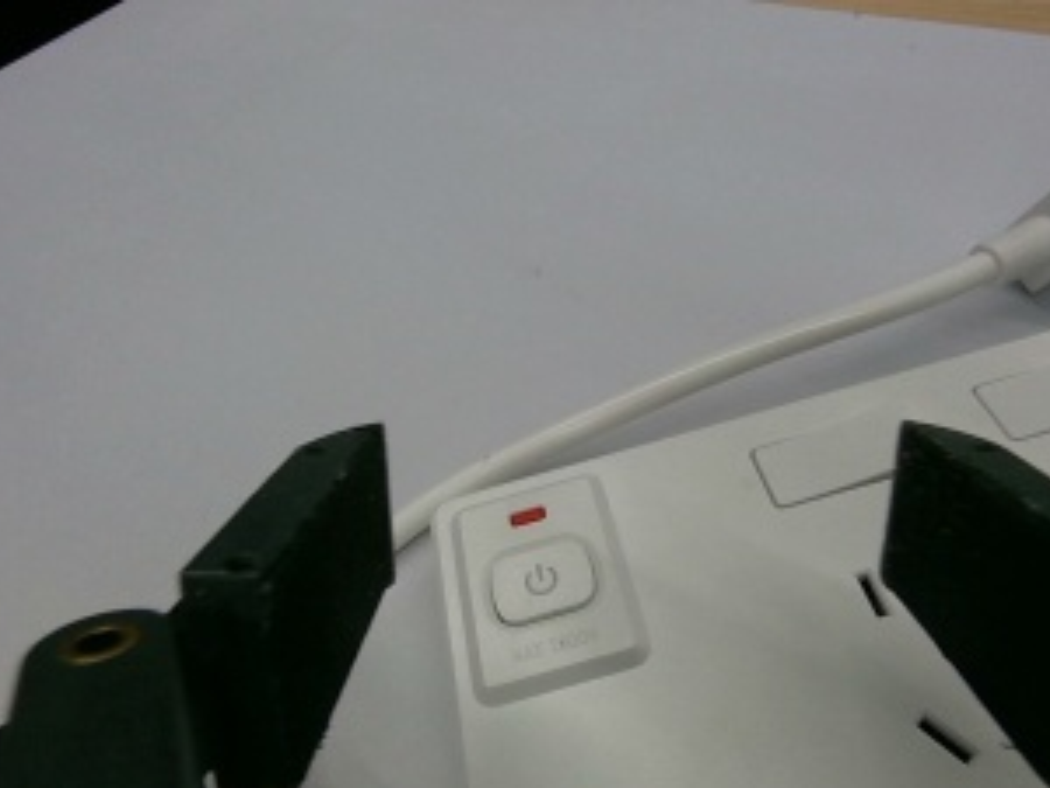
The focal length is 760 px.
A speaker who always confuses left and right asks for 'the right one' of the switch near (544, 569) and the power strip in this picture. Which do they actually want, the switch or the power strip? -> the switch
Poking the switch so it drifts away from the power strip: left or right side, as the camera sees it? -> right
